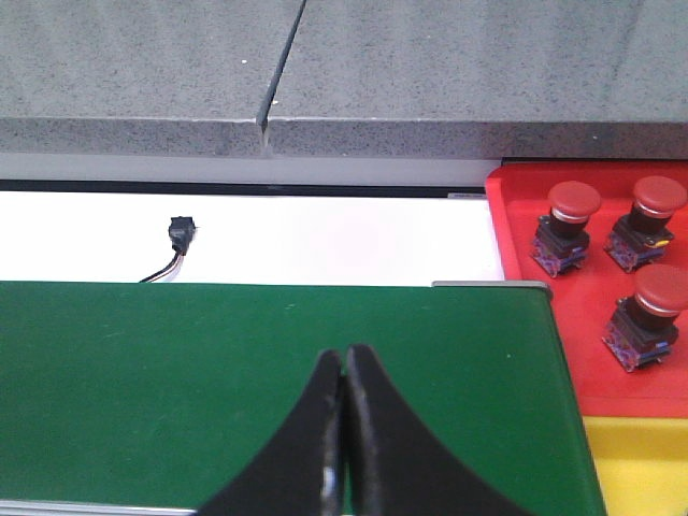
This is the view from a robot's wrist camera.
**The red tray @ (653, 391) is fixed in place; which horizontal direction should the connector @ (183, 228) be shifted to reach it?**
right

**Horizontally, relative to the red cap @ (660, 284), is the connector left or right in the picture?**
left

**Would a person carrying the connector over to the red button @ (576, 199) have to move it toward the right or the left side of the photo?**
right

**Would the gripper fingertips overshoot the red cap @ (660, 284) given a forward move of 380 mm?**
Yes.

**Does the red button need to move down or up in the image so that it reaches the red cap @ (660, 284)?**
down

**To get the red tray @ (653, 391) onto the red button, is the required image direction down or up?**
up

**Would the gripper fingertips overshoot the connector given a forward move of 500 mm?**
Yes.

